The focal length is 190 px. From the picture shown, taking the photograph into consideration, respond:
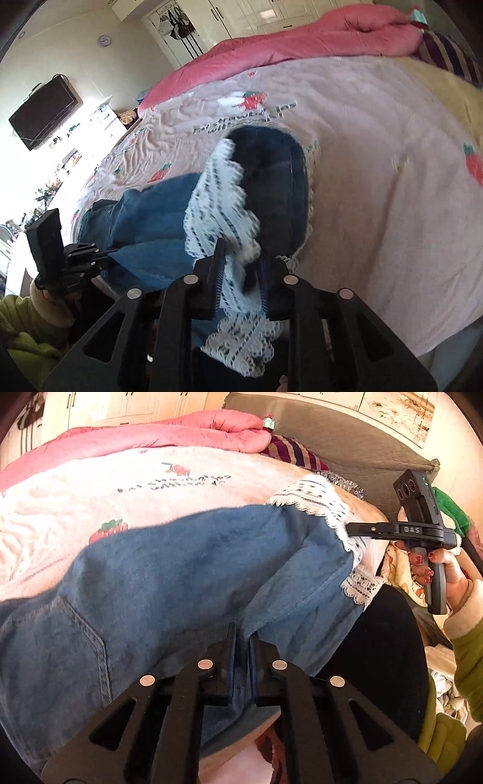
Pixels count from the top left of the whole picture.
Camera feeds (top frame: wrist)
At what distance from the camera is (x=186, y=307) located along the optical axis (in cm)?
5.9

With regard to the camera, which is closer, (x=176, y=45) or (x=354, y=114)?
(x=354, y=114)

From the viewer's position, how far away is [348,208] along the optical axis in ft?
0.51

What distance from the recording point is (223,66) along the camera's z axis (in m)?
0.62

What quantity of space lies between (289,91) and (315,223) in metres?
0.33

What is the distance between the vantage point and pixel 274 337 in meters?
0.11

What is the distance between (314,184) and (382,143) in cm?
11.1

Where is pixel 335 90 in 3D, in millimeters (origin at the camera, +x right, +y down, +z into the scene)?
(187, -214, 284)

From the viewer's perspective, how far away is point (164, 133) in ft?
1.77

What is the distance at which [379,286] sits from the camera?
10.3 centimetres

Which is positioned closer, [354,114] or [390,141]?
[390,141]

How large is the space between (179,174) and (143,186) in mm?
113

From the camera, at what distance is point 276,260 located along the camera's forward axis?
91 millimetres

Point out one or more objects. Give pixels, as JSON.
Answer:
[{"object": "red quilt", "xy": [317, 33]}]

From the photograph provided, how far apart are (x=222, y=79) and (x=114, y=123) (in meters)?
1.53

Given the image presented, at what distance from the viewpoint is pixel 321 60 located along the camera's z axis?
409 millimetres

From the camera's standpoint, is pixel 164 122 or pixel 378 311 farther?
pixel 164 122

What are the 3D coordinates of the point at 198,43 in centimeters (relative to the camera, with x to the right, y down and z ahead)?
(-74.0, -278.8, 238.7)
